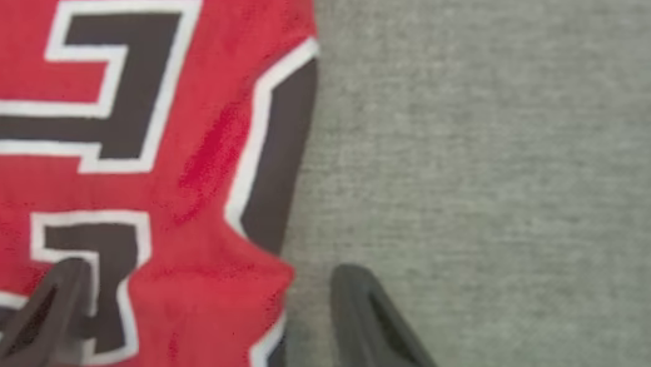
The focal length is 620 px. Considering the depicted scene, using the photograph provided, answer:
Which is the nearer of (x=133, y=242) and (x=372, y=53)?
(x=133, y=242)

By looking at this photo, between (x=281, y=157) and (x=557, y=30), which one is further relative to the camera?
(x=557, y=30)

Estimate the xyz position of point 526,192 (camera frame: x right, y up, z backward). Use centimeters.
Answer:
(3.3, -0.2, -11.2)

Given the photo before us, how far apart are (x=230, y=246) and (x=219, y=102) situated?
0.077 ft

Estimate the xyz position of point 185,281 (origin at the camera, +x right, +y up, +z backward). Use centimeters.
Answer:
(-2.2, -1.5, -9.3)

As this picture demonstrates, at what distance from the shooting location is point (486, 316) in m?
0.11

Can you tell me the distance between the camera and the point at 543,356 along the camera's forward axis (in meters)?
0.10

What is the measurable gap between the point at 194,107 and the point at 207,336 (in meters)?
0.04

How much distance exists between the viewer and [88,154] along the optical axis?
0.10 m

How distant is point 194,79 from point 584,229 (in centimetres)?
6.9

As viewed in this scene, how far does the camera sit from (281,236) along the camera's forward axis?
99 millimetres

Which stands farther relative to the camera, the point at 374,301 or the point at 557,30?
the point at 557,30

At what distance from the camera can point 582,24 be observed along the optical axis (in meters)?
0.12

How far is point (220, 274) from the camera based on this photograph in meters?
0.09

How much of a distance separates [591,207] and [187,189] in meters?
0.07

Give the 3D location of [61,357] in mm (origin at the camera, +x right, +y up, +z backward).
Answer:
(-36, -24, -79)

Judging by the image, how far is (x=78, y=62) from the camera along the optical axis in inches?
3.85

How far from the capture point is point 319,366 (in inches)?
3.97

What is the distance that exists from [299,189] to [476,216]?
0.03m

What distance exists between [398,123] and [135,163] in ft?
0.15

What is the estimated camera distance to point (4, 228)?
9.2 centimetres
